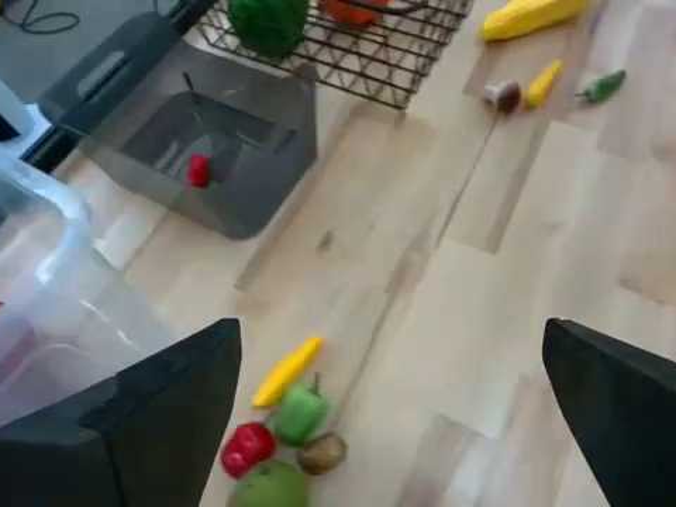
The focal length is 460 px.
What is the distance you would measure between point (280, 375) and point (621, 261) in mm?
266

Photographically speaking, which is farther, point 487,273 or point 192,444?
point 487,273

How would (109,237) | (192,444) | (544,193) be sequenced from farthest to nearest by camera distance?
1. (109,237)
2. (544,193)
3. (192,444)

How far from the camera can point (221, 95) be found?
17.68 inches

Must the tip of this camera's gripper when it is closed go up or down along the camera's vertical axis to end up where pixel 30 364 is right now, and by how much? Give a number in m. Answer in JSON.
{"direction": "down", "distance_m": 0.035}

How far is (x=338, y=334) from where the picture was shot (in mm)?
335

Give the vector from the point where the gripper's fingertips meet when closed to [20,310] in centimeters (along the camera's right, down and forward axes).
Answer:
(-15.1, 0.5, 9.1)

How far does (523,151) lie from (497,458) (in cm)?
25.4

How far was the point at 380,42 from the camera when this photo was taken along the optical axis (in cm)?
47.8

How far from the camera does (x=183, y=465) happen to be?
0.079 m

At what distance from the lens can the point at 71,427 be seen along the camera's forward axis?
2.35 inches

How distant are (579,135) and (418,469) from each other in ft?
1.023

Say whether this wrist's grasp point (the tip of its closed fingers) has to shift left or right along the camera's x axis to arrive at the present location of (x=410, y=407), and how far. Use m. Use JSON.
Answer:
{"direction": "right", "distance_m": 0.035}

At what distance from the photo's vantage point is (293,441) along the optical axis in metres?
0.287

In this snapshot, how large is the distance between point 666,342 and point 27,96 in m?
2.185

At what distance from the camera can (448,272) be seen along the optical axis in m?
0.348

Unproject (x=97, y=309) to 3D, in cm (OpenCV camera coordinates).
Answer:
(-13.3, 3.1, 25.6)

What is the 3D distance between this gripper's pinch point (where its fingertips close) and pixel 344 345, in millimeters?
226

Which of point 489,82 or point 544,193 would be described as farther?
point 489,82

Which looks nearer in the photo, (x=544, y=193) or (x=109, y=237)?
(x=544, y=193)

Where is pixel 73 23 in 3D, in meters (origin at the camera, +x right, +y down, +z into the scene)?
(-1.140, -0.995, 1.998)

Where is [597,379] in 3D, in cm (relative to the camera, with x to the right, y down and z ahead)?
(4.9, 2.4, 8.4)

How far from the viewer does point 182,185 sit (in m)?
0.319

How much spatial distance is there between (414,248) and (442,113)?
0.485 ft

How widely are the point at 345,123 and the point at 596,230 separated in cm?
23.7

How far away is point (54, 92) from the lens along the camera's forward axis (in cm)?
37.4

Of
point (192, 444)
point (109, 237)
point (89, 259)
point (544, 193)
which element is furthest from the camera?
point (109, 237)
